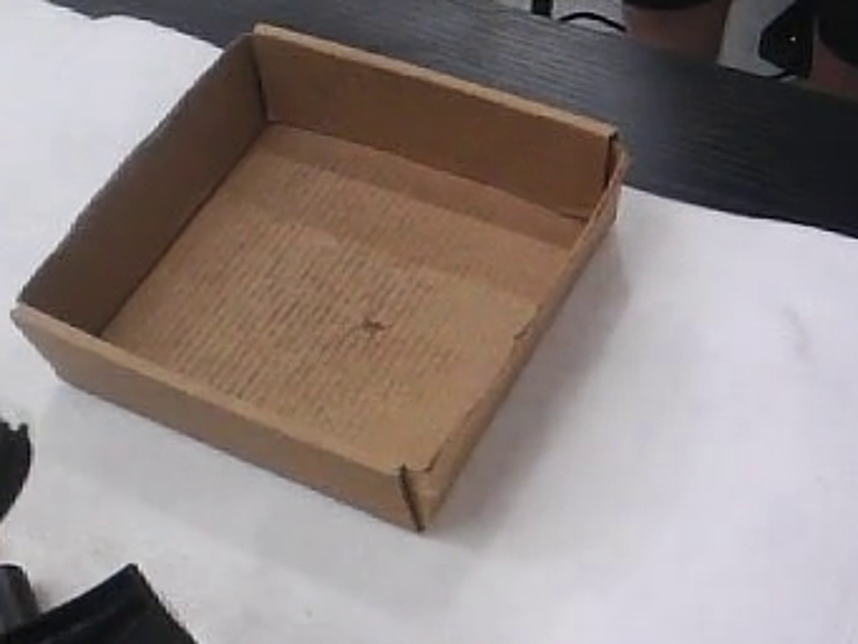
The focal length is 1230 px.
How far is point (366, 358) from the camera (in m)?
0.436
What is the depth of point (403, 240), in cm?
46.2
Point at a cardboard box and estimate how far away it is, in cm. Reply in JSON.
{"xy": [315, 461], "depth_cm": 38.9}
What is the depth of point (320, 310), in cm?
44.9
